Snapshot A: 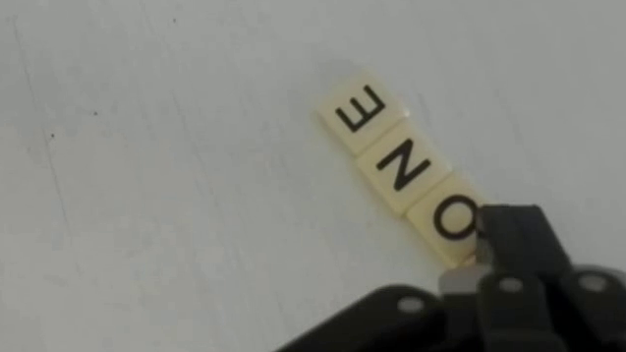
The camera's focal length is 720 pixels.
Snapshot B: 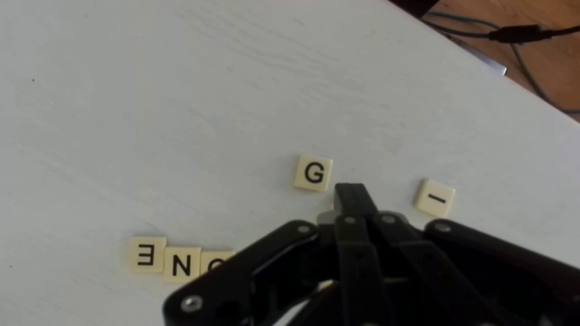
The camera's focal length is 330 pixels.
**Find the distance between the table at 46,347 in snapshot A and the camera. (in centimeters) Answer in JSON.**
{"estimate_cm": 19.6}

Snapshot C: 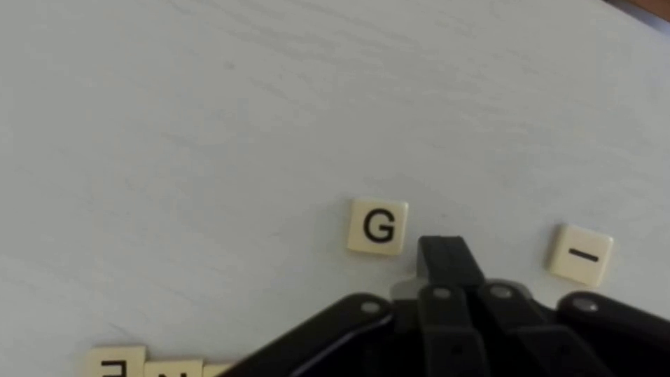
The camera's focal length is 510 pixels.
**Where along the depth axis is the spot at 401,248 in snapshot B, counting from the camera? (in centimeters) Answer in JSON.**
{"estimate_cm": 10.3}

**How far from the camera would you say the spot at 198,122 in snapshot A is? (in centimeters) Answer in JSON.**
{"estimate_cm": 20.1}

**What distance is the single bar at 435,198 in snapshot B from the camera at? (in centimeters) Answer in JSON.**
{"estimate_cm": 19.2}

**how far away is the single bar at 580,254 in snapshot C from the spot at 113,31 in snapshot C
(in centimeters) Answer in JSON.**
{"estimate_cm": 17.7}

